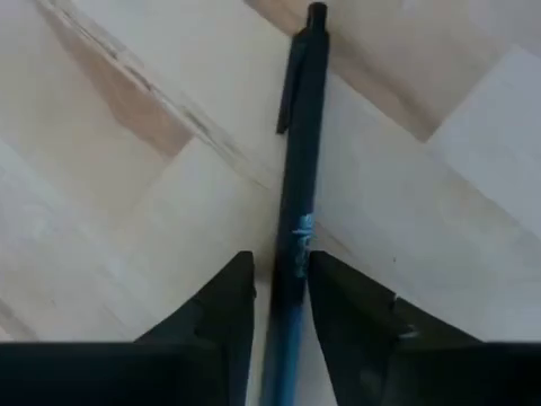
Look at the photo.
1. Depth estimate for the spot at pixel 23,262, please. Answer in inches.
4.4 inches.
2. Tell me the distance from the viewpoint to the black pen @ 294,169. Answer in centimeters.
10.3 centimeters.
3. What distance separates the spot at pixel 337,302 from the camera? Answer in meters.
0.082 meters.
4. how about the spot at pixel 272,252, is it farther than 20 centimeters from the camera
No.
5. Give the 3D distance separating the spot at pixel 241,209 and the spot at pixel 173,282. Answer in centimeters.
3.1 centimeters.
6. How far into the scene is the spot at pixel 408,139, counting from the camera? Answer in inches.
4.5 inches.
